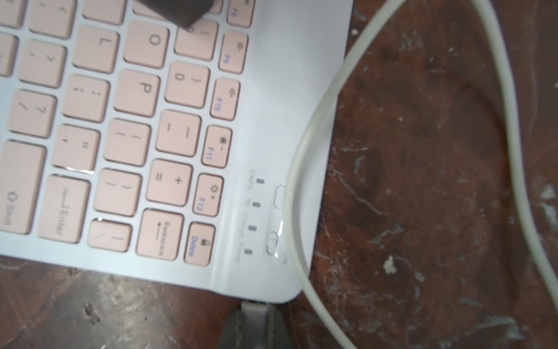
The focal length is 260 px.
### From where the camera sits, does the point at [480, 308] lie nearer than the point at [126, 15]? Reply YES or NO.
NO

### When you look at this photo, can you tell me which of the two, the point at [543, 179] or the point at [124, 217], is positioned farther away from the camera that took it?
The point at [543, 179] is farther.

### Distance, the point at [212, 331] to the point at [543, 179]?
5.7 in or so.

